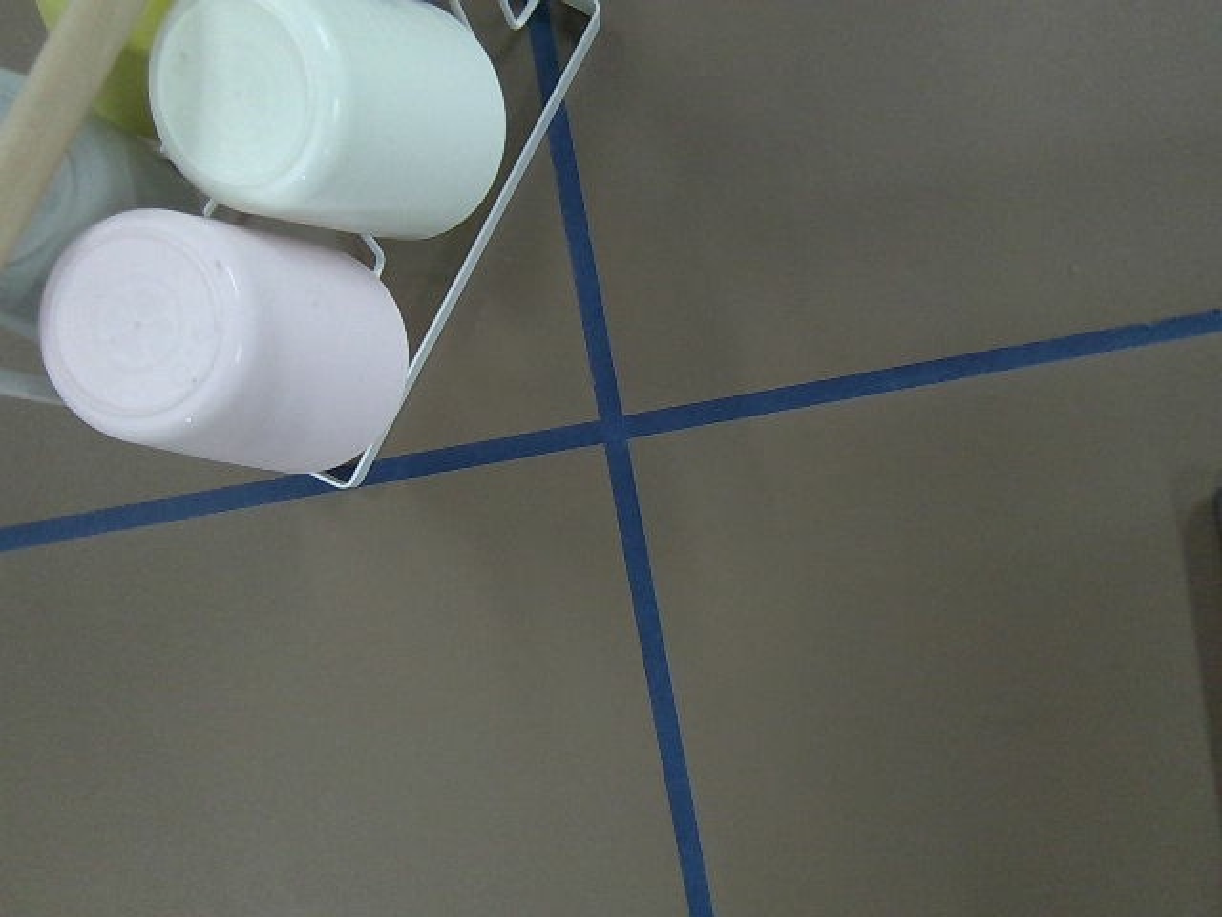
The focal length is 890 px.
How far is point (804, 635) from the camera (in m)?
0.377
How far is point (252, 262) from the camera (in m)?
0.221
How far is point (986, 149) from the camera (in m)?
0.379
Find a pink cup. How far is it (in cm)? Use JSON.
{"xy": [210, 339], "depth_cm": 21.2}
